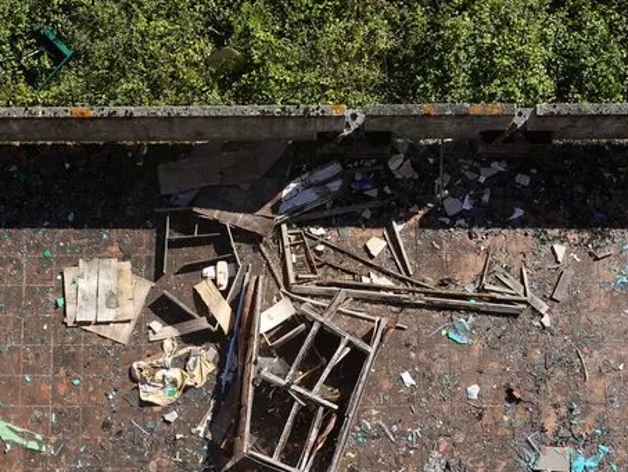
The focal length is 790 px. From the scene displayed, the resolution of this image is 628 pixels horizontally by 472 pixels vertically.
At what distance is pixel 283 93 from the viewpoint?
9.65 meters

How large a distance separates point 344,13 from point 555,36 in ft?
8.56

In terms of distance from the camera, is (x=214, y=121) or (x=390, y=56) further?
(x=390, y=56)

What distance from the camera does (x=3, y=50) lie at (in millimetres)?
9903

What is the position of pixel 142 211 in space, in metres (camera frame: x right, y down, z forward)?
(-1.95, -0.28, 8.94)

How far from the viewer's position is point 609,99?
31.8 feet

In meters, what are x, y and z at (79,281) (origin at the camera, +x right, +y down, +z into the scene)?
(-2.62, 0.50, 8.77)

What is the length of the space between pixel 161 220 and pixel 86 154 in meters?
1.18

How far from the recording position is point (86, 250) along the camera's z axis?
8.87 meters

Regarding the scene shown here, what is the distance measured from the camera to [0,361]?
8.69 m

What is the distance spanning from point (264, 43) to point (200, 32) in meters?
0.97

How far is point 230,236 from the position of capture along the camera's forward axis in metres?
8.82

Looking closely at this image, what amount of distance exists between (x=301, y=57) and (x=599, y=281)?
437 cm

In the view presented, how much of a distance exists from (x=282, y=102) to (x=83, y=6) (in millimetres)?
2908

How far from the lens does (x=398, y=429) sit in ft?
28.3

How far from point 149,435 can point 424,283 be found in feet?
11.3

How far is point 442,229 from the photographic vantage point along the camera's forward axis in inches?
353

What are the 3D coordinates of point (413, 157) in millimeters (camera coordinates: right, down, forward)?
(1125, -884, 8997)

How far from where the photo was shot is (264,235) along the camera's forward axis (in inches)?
349
